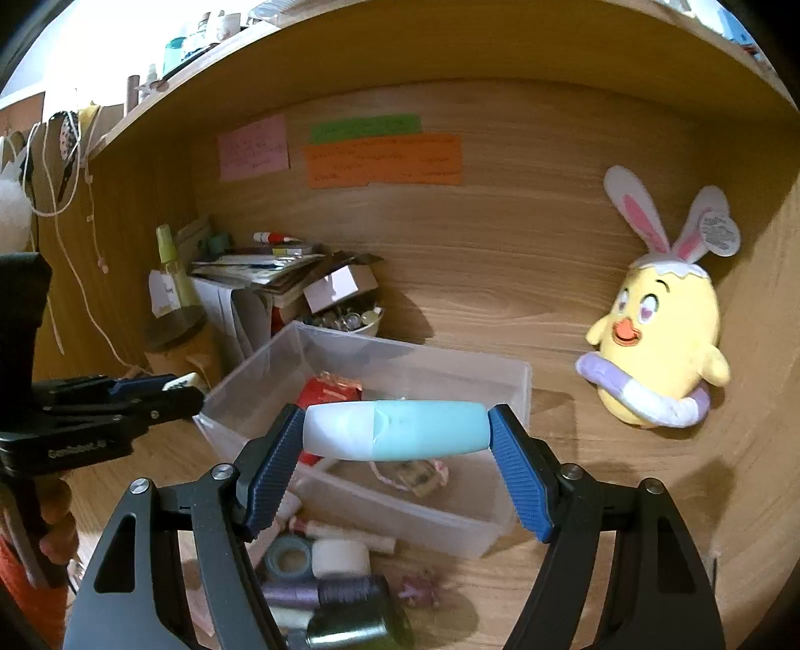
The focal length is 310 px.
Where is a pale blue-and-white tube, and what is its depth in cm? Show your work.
Position in the image: (395, 436)
Edges: (396, 400), (396, 461)
Size in pixels = 461 - 400 = 61 px
Physical size ≈ 2.3 cm
Depth = focal length · physical size / size in pixels = 310 · 2.3 / 61 = 11.7 cm
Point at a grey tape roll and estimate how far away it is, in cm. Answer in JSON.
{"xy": [288, 555], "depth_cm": 17.5}
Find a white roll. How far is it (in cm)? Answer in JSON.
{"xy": [341, 557], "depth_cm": 15.7}
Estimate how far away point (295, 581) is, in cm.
15.1
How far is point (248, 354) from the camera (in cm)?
34.6
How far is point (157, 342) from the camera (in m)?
0.25
